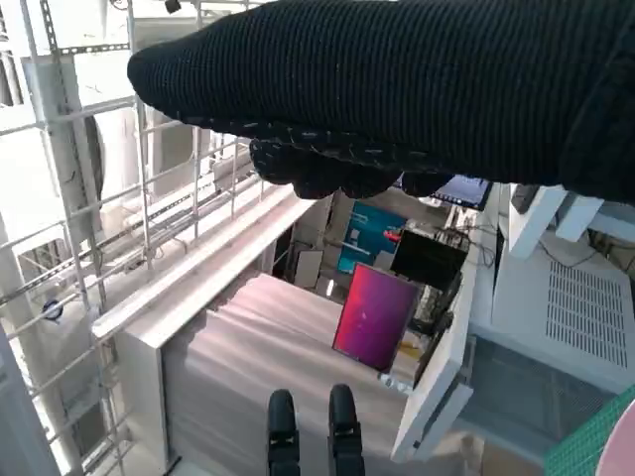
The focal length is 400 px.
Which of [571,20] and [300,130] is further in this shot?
[300,130]

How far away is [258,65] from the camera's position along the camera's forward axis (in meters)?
0.069

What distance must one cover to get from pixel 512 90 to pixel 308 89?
0.031 meters

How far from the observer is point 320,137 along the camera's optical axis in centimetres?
7.2

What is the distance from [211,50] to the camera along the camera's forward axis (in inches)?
2.88

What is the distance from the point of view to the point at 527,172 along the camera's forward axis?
0.198ft

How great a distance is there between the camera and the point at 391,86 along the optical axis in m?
0.062

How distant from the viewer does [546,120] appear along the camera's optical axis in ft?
0.183

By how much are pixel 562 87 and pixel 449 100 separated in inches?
0.57

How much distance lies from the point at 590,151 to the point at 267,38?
0.053 meters

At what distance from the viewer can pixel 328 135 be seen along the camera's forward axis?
7.1 centimetres

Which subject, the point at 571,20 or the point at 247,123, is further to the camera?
the point at 247,123

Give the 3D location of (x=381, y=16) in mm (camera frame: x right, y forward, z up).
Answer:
(10, 62, 35)

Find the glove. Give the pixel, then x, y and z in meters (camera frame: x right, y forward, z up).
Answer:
(397, 89), at (0.013, 0.062, 0.023)

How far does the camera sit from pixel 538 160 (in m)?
0.059

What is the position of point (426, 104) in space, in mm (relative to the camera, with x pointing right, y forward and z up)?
(17, 61, 20)
